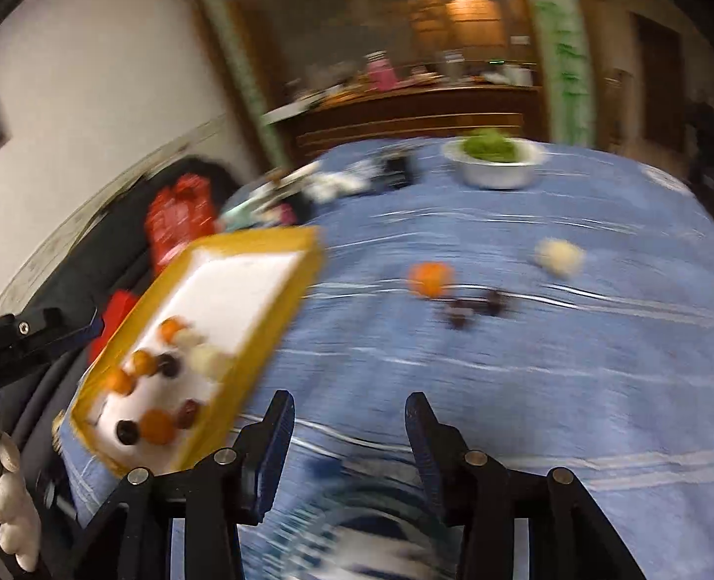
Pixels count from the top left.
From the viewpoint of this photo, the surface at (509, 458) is 151 mm away.
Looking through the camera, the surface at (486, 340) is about 221 mm away.
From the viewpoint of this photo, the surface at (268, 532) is 144 mm away.
